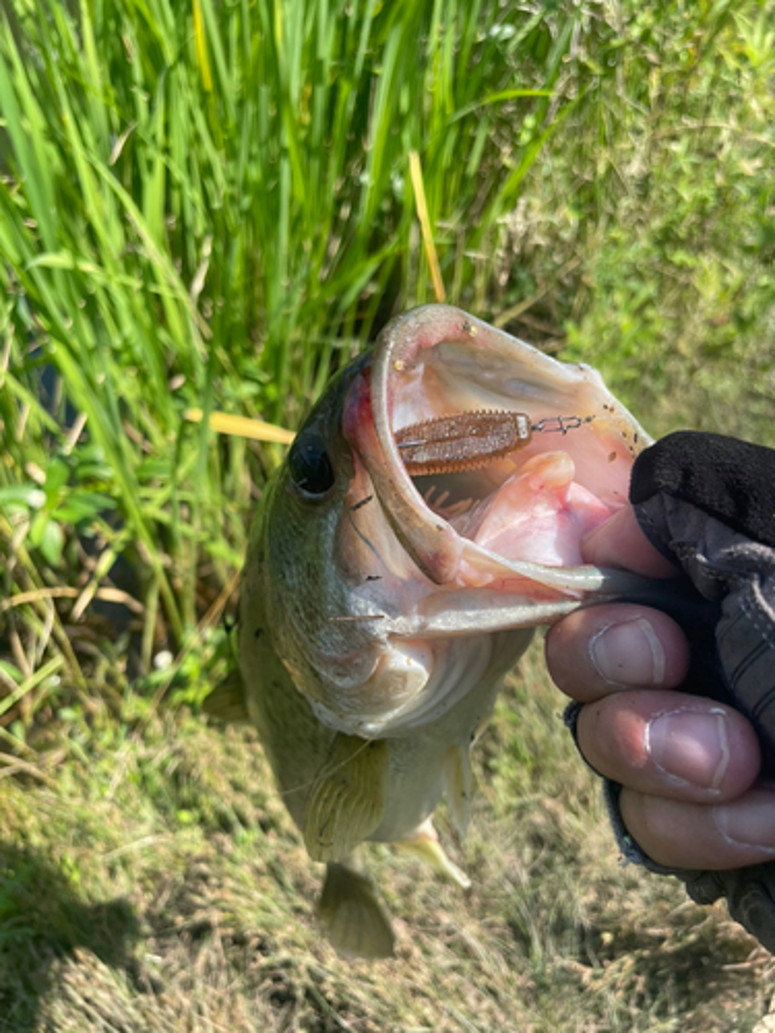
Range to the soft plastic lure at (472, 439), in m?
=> ~0.186m.
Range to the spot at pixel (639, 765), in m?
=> ~0.189m.
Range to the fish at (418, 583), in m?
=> ~0.197m.
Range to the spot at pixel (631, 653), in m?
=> ~0.187m.
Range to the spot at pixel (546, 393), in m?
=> ~0.201m.
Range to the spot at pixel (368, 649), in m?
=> ~0.206m.
